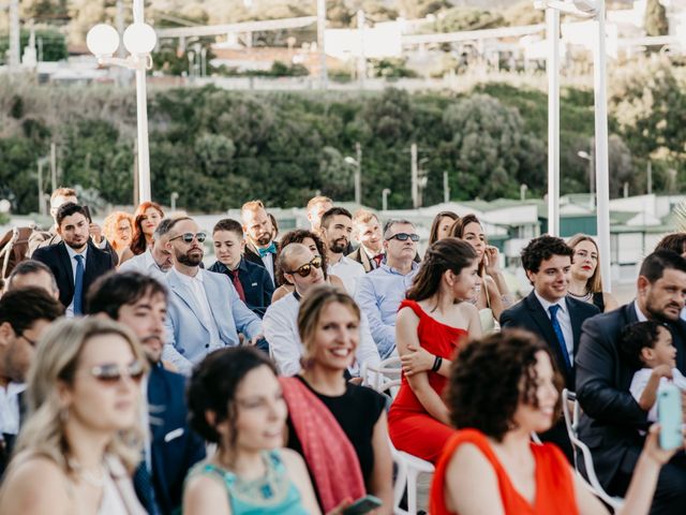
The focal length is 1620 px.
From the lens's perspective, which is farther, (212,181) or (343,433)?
(212,181)

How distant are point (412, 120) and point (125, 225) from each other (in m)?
59.1

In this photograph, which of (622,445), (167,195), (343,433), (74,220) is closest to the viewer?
(343,433)

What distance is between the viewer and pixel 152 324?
5003mm

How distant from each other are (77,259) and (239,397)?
676 centimetres

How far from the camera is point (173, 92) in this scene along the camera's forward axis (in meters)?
70.4

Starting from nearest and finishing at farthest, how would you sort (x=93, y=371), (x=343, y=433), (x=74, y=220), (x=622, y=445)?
1. (x=93, y=371)
2. (x=343, y=433)
3. (x=622, y=445)
4. (x=74, y=220)

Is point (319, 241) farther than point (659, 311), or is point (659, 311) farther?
point (319, 241)

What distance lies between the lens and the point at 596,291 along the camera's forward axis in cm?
924

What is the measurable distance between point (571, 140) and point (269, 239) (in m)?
59.0

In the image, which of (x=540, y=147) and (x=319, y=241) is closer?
(x=319, y=241)

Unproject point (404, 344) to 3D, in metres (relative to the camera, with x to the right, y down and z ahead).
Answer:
(0.26, 0.38, 6.95)

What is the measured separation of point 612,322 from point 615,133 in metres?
65.4

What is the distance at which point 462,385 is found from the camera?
4545 millimetres

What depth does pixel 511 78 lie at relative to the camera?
247 feet

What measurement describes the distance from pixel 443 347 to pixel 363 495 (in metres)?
2.05

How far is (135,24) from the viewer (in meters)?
16.0

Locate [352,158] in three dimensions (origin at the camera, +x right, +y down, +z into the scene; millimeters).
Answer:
(396, -4305, 70248)

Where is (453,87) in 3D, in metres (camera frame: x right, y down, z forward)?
(5.14, -7.86, 74.89)

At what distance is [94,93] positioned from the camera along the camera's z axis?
2720 inches

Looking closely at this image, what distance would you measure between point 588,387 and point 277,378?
84.7 inches

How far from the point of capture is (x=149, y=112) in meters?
71.3

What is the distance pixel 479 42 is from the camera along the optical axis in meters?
79.2
